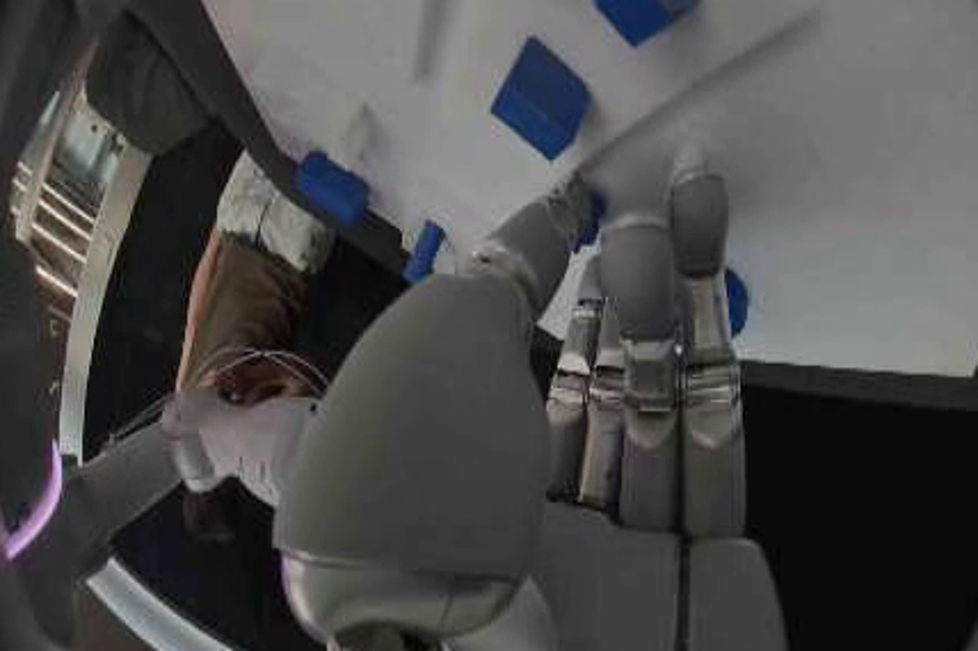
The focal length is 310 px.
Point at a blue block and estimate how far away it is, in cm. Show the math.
Location: (542, 101)
Opposite edges: (510, 72), (577, 127)
Size in pixels = √((577 − 510)² + (127 − 72)²) = 87 px
Physical size ≈ 1.9 cm
Distance from the camera = focal length × physical size ÷ size in pixels = 310 × 1.9 ÷ 87 = 6.8 cm
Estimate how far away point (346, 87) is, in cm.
12.1
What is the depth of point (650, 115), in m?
0.08
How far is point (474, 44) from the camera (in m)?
0.08
